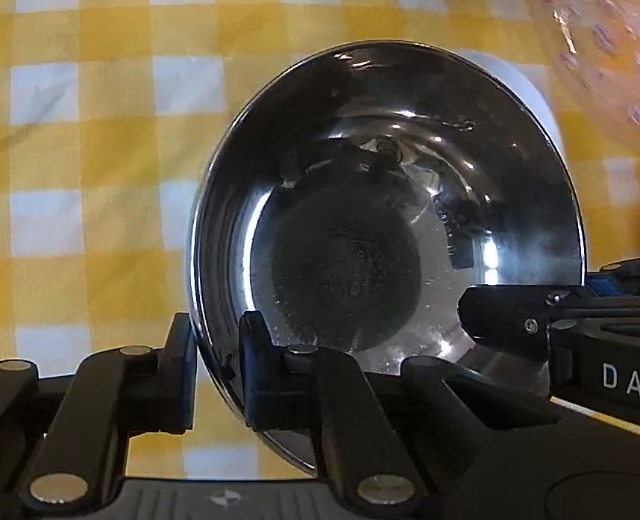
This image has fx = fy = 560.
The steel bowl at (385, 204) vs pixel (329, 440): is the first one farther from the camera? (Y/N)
Y
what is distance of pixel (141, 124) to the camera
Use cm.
22.1 cm.
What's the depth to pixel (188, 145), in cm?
Roughly 22.7 cm from the viewpoint.
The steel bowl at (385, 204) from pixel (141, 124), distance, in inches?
4.4 in
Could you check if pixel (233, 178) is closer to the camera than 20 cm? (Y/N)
Y
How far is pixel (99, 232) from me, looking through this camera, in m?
Around 0.212 m.
